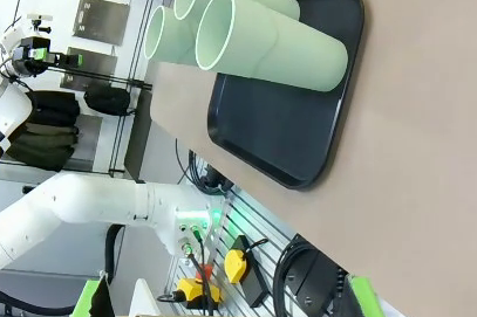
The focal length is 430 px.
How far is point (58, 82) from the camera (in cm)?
399.8
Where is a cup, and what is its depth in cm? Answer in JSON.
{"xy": [250, 40], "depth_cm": 39.9}
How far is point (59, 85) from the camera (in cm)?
401.2
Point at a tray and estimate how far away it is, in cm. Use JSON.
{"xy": [280, 128], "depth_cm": 57.6}
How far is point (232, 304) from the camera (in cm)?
90.3
